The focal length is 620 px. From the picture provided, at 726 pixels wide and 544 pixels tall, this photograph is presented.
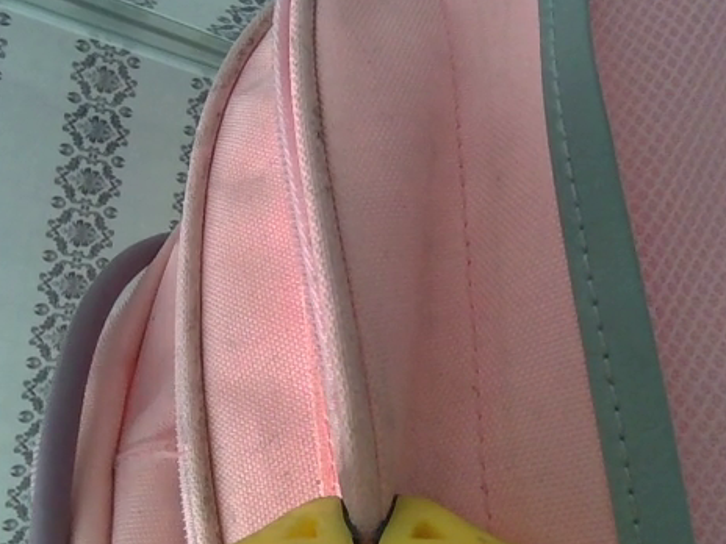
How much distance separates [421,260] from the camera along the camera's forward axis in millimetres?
111

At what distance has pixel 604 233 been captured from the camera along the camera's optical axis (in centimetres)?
10.3

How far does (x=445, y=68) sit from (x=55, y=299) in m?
0.67

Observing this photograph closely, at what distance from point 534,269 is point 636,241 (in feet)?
0.06

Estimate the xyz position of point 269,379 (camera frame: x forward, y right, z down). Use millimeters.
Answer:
(121, -18, 21)

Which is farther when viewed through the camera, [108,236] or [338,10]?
[108,236]

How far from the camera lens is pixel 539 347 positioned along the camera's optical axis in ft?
0.34

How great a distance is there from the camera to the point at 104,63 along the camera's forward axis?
2.332 ft

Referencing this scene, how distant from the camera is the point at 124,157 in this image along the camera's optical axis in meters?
0.73

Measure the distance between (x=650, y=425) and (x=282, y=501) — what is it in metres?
0.07

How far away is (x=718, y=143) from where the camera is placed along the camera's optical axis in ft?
0.33

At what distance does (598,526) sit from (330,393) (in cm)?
4.7

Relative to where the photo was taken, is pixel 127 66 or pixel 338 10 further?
pixel 127 66

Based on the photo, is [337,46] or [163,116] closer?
[337,46]

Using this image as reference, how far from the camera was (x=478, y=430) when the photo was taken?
0.346 feet

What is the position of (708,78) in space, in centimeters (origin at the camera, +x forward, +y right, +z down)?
(10.3, 5.8, -3.2)

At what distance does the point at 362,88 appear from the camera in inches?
4.46

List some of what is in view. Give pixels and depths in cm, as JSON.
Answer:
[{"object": "bag", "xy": [492, 235], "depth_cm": 11.4}]
